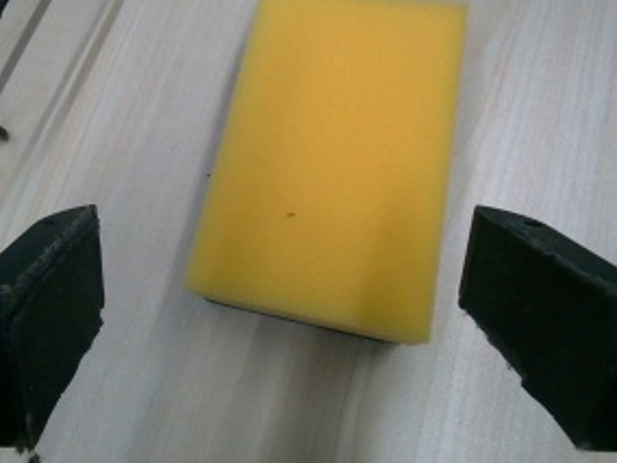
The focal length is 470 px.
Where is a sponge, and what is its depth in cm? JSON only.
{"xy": [335, 159], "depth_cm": 14.1}
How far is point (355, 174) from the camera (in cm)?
13.9
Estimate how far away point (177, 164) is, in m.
0.184
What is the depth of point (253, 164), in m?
0.143
